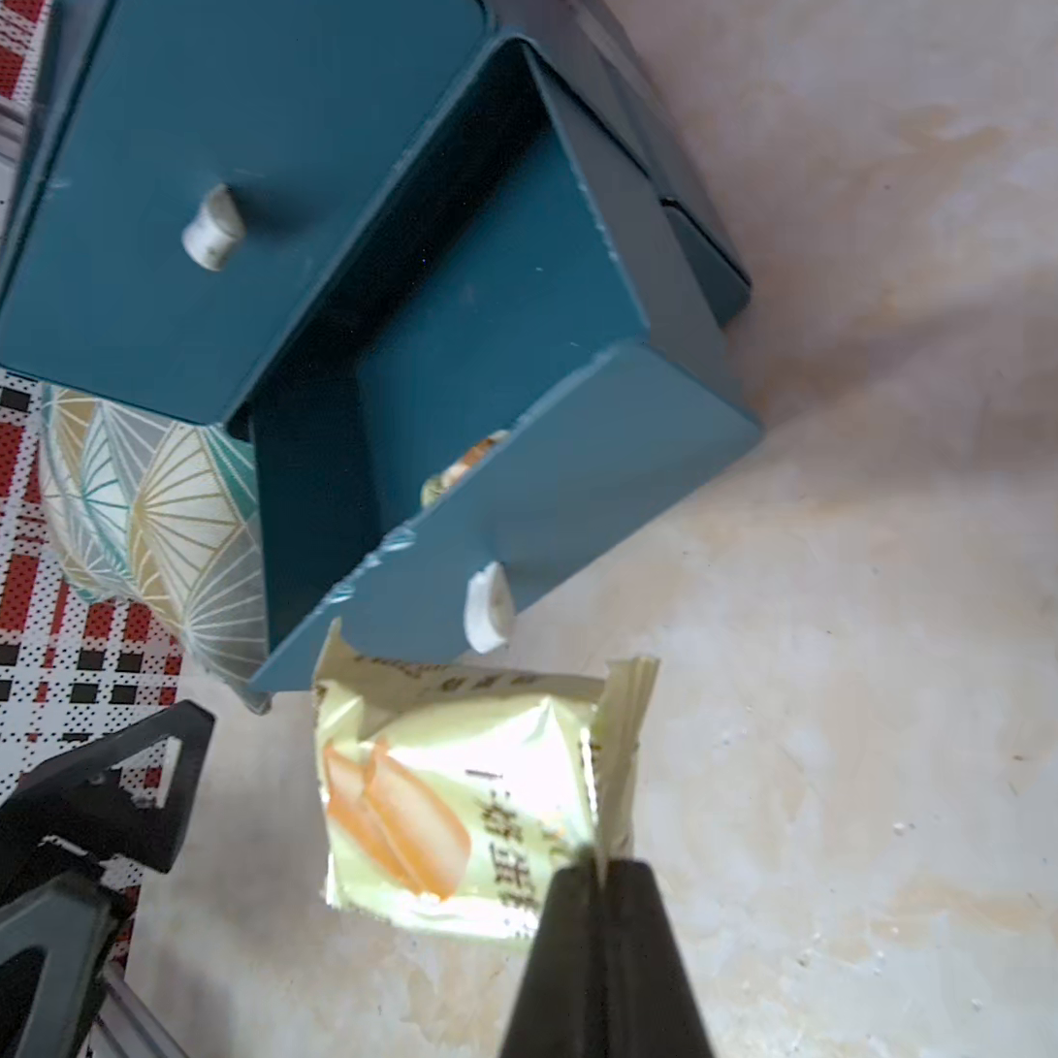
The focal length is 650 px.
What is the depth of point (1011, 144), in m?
0.235
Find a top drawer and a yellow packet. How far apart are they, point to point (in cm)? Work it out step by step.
Top drawer: at (269, 88), depth ≈ 18.1 cm
Yellow packet: at (475, 767), depth ≈ 9.1 cm
Difference across the image ≈ 16.5 cm
Depth difference = 18.1 − 9.1 = 9.0 cm
Straight-line distance = √(difference across the image² + depth difference²) = √(16.5² + 9.0²) = 18.8 cm
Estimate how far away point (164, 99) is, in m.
0.177
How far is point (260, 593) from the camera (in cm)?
38.6
